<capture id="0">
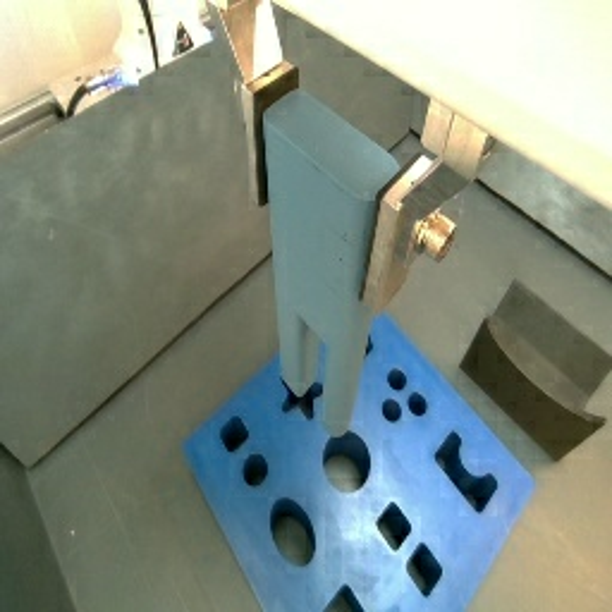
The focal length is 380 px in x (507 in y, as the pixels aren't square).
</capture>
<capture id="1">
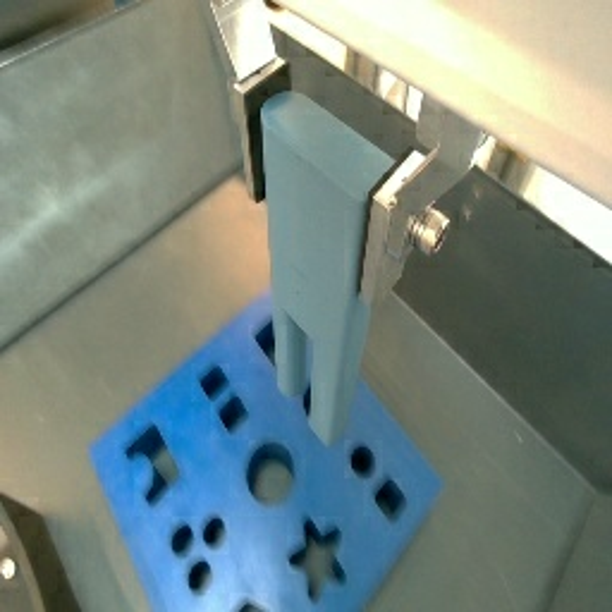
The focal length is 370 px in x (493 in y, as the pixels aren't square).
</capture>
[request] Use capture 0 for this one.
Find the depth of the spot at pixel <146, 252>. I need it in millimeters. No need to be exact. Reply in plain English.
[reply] I'd say 429mm.
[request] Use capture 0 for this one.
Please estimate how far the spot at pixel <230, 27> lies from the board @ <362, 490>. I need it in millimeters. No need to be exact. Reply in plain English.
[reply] Approximately 292mm.
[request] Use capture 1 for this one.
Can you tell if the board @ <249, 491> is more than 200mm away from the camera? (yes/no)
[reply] Yes
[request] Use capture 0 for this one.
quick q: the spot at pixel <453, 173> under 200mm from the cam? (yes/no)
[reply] Yes
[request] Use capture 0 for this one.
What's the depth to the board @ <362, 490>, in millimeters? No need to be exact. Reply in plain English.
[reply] 331mm from the camera.
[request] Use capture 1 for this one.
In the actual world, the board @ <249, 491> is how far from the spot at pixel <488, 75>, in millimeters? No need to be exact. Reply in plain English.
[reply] 330mm or so.
